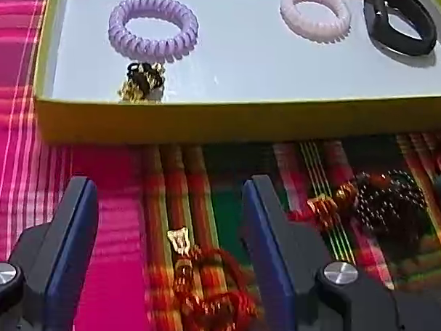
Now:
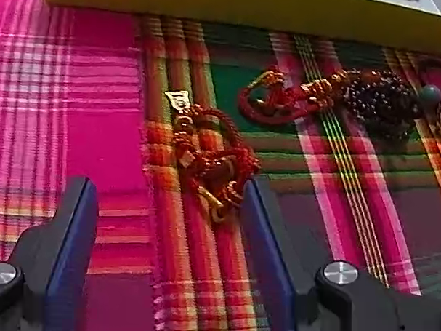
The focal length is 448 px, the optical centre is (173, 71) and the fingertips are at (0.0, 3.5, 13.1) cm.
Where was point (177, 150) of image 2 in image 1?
[178, 298]
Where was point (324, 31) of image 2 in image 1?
[332, 133]
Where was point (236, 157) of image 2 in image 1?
[236, 300]
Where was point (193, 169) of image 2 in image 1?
[194, 316]
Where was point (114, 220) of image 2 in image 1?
out of view
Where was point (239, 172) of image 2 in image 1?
[239, 316]
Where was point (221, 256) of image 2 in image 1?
out of view
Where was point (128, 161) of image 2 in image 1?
[133, 308]
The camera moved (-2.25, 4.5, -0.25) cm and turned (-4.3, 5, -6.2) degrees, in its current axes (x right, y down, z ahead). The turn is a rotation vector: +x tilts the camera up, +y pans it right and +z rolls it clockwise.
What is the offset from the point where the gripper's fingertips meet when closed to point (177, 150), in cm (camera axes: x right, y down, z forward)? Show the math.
In image 1: (178, 298)
Lens distortion: too large to triangulate
Estimated depth ≈ 16.9 cm
Right of the camera = (x − centre x) × depth / focal length = (177 − 173) × 16.9 / 448 = 0.2 cm
Down from the camera = (y − centre y) × depth / focal length = (150 − 71) × 16.9 / 448 = 3.0 cm
Offset = (right, down, depth) − fingertips = (0.2, 3.0, 16.9) − (0.0, 3.5, 13.1) = (0.2, -0.5, 3.8) cm
Is that point where the fingertips would close? no
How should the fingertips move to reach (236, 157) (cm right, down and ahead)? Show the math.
In image 1: (236, 300)
Lens distortion: too large to triangulate
Estimated depth ≈ 16.6 cm
Right of the camera = (x − centre x) × depth / focal length = (236 − 173) × 16.6 / 448 = 2.3 cm
Down from the camera = (y − centre y) × depth / focal length = (157 − 71) × 16.6 / 448 = 3.2 cm
Offset = (right, down, depth) − fingertips = (2.3, 3.2, 16.6) − (0.0, 3.5, 13.1) = (2.3, -0.3, 3.5) cm
Is that point where the fingertips would close? no
